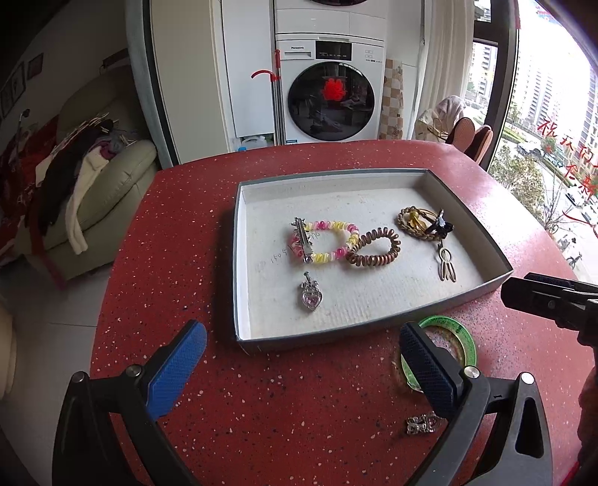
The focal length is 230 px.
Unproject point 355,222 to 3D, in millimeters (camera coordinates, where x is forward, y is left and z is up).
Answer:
(272, -65, 40)

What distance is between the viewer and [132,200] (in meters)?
0.699

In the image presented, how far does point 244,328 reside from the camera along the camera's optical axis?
0.178 m

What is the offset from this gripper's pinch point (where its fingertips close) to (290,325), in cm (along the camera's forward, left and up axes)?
(6.0, 0.9, -2.4)

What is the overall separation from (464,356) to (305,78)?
1.284 m

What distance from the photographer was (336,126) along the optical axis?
1174 mm

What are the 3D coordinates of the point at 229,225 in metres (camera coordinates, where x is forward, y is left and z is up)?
(0.281, 0.091, 0.038)

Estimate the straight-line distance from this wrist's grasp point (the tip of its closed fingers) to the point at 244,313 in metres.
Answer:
0.074

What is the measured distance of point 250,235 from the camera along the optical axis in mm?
263

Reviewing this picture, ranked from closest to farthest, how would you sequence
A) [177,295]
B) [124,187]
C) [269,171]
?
[177,295] < [269,171] < [124,187]

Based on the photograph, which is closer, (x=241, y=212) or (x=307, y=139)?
(x=241, y=212)

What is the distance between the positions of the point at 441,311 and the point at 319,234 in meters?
0.156

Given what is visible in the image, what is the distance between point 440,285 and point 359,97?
4.104ft

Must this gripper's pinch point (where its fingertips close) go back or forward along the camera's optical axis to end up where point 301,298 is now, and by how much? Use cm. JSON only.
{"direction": "forward", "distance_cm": 7.0}

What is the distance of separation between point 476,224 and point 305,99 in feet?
3.765

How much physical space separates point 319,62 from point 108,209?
118.5cm

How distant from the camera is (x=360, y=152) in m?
0.419

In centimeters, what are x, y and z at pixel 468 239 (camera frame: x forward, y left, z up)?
(24.7, -22.2, 2.1)

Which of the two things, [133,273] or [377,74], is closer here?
[133,273]

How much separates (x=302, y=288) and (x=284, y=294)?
0.68 inches

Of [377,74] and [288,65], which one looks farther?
[377,74]

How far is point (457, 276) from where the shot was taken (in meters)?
0.216

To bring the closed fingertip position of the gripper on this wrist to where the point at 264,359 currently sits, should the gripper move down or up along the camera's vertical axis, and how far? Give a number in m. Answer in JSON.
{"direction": "down", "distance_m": 0.049}

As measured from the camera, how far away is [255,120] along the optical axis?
113.1 centimetres

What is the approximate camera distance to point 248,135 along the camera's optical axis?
3.906ft

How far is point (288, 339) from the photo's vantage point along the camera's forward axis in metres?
0.153

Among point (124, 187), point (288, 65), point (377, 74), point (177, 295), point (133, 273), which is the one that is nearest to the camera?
point (177, 295)
